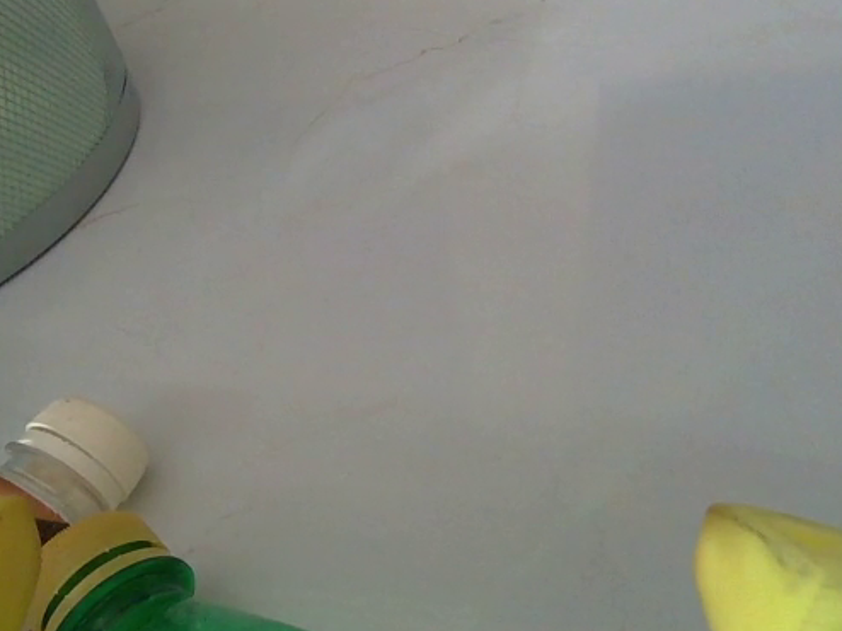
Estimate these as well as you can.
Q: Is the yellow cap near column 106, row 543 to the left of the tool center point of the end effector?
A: Yes
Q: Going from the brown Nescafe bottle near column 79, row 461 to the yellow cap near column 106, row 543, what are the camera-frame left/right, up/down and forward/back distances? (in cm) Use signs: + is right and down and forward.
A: 1.8, 1.0, -2.9
